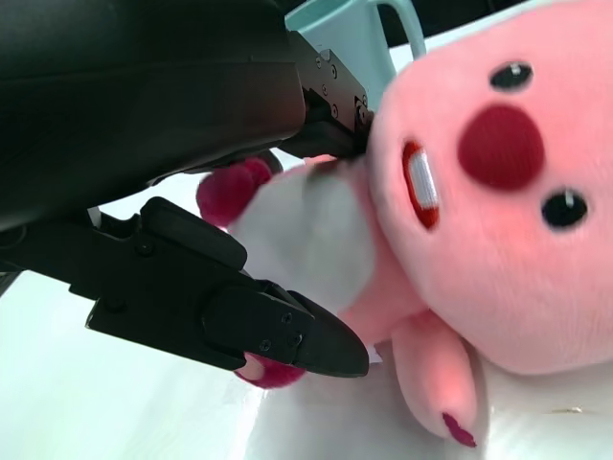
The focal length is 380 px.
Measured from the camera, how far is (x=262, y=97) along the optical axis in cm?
7.8

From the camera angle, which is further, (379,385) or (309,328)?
(379,385)

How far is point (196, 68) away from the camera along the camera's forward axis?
67 millimetres

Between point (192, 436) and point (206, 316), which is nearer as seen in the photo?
point (206, 316)

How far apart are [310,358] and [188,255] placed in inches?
1.82

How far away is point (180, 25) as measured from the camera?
0.214ft

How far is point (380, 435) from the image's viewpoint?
157 millimetres

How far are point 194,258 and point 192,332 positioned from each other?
0.057 feet

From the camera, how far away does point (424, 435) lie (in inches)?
5.89

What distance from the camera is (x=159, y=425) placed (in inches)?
8.24

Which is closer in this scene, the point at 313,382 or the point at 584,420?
the point at 584,420

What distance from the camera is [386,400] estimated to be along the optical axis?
16.6 cm

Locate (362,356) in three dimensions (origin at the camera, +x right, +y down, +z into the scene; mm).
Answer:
(16, 39, 117)

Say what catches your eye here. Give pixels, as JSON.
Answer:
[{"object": "doll", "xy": [498, 192]}]

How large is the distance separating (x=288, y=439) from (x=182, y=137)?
15.5cm

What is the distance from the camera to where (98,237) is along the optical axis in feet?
0.251

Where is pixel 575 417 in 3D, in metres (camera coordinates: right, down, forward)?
(0.093, 0.066, 0.133)
